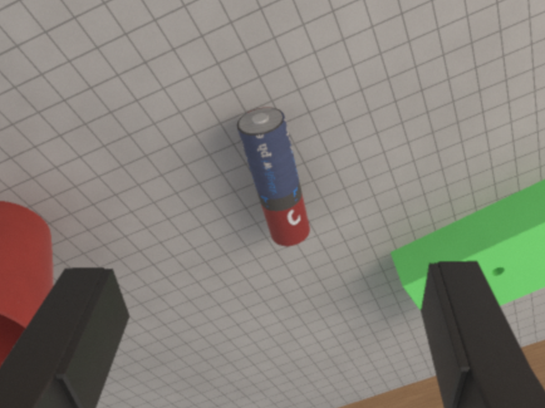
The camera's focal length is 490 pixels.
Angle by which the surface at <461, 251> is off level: 89°
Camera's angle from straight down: 42°
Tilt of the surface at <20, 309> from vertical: 4°
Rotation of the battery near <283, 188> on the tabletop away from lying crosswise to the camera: 78°
